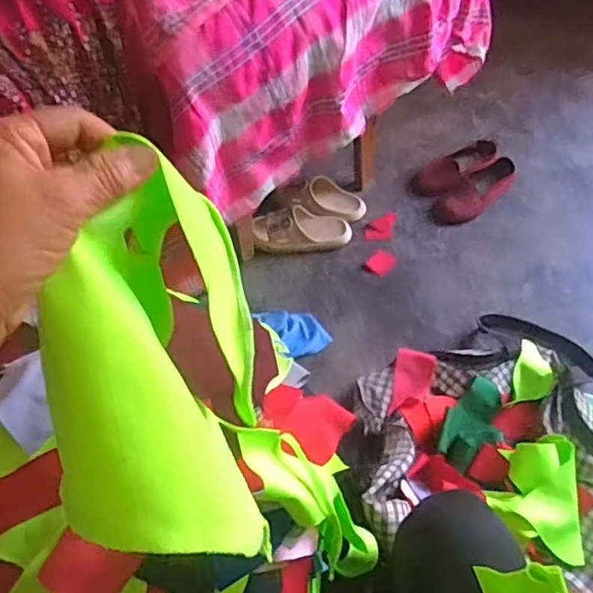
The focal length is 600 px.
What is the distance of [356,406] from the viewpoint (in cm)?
101.8

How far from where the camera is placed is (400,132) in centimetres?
157.9

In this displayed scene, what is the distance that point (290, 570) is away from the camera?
515 millimetres

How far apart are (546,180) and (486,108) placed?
0.313m

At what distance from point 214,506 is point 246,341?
10.0cm

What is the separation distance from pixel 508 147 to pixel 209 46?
909 mm

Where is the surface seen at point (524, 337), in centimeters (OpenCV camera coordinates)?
(42.3, 7.6, 111.2)

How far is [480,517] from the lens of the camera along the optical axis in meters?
0.550

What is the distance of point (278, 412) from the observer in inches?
21.51

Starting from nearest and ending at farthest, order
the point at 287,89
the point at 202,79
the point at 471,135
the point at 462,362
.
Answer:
1. the point at 202,79
2. the point at 287,89
3. the point at 462,362
4. the point at 471,135

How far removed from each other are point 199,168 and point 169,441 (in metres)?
0.641

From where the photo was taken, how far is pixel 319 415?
0.563m

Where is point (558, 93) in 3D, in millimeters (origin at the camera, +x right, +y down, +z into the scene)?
(785, -608, 1791)

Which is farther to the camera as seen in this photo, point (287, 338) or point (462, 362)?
point (287, 338)

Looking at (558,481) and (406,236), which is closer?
(558,481)

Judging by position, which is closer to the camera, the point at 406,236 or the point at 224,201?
the point at 224,201

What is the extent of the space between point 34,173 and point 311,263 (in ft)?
3.487

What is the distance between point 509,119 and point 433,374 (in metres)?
0.921

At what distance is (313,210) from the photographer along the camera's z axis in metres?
1.345

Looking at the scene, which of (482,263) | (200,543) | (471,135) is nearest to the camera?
(200,543)

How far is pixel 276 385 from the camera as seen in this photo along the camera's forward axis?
21.99 inches

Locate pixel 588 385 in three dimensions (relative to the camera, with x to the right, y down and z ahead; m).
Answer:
(0.522, 0.158, 1.070)

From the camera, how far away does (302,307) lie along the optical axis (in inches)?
48.41
